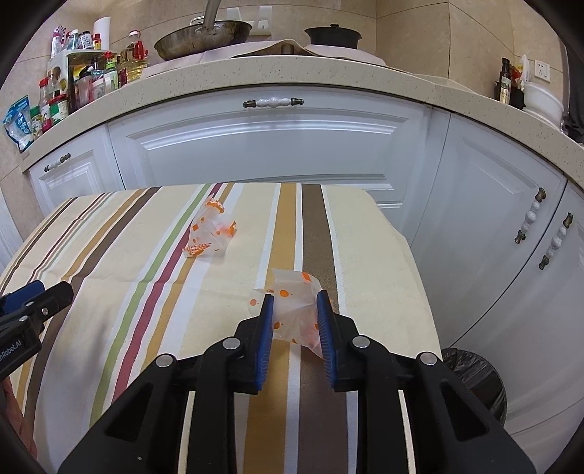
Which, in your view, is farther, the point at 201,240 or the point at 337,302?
the point at 201,240

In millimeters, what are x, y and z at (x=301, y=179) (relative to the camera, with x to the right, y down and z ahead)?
(15, -159, 524)

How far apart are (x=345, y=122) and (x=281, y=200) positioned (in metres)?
0.292

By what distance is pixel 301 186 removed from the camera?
0.335m

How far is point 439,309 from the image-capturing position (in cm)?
53.9

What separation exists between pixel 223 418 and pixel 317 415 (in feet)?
0.317

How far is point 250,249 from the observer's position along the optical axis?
0.225 metres

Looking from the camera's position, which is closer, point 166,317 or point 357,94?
point 166,317

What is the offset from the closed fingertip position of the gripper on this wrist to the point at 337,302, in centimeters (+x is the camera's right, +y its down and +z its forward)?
(3.3, 1.0, 4.7)

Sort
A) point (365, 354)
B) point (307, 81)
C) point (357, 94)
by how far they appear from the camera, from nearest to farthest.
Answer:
point (365, 354)
point (307, 81)
point (357, 94)

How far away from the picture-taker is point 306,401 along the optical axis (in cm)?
11.6

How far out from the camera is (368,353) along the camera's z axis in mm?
67

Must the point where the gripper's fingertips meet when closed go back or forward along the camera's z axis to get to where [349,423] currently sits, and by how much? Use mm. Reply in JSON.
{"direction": "back", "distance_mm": 26}

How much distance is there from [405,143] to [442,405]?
607 millimetres

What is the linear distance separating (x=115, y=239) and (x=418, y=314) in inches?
14.52

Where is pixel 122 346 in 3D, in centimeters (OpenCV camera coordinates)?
(-14.4, 8.4, 13.1)

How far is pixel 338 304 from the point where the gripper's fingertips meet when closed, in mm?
59

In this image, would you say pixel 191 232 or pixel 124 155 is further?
pixel 124 155

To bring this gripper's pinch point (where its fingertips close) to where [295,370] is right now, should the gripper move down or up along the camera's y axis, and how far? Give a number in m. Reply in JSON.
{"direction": "down", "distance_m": 0.047}

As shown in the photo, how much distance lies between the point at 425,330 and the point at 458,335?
479 mm

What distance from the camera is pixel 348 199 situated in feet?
1.005

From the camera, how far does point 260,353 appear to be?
0.073 meters

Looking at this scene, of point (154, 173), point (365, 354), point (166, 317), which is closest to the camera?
point (365, 354)

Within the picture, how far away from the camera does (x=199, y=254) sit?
0.691ft

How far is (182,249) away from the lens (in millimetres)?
224

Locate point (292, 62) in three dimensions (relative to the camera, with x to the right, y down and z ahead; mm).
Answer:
(-4, -349, 321)

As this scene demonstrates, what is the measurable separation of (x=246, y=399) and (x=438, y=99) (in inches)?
25.75
